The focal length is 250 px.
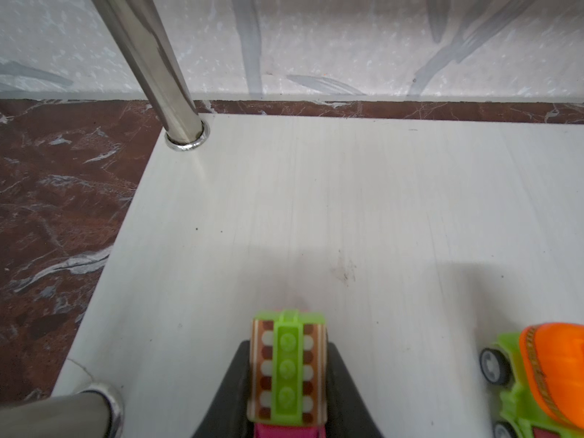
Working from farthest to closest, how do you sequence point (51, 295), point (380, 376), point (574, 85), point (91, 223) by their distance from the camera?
1. point (574, 85)
2. point (91, 223)
3. point (51, 295)
4. point (380, 376)

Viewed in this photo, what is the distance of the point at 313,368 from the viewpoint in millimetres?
76

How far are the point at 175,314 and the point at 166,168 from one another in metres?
0.09

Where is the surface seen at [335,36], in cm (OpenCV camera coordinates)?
(4.8, -18.5, 26.6)

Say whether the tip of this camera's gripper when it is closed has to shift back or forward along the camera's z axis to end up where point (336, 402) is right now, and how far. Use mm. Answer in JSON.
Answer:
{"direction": "back", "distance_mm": 29}

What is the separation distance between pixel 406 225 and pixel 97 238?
249 mm

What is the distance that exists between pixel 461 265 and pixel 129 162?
29.7 cm

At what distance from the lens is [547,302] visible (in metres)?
0.12

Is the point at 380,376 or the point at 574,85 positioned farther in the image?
the point at 574,85

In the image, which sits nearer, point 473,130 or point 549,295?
point 549,295

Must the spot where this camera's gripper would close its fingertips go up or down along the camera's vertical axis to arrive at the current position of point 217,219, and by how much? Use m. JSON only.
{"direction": "up", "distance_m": 0.050}

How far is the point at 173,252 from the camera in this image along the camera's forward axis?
13.8 cm

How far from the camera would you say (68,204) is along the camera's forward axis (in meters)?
0.23

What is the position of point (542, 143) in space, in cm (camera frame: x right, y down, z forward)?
(17.0, -4.8, 16.4)

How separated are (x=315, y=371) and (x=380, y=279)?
2.60 inches

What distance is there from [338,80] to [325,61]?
0.03 m

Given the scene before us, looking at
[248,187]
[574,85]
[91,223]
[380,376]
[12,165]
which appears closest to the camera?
[380,376]

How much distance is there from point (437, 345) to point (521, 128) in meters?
0.16

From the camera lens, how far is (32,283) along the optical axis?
0.20m

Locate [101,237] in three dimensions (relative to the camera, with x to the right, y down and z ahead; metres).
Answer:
(-0.167, 0.015, 0.218)

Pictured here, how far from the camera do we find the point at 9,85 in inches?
13.09

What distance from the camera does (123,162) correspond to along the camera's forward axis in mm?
256

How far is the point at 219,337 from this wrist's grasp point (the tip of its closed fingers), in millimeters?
42

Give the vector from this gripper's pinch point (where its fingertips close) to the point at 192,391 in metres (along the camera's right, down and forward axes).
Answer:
(-0.044, 0.020, 0.014)

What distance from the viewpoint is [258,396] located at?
0.08 meters

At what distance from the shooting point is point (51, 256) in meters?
0.21

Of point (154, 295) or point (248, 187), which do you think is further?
point (248, 187)
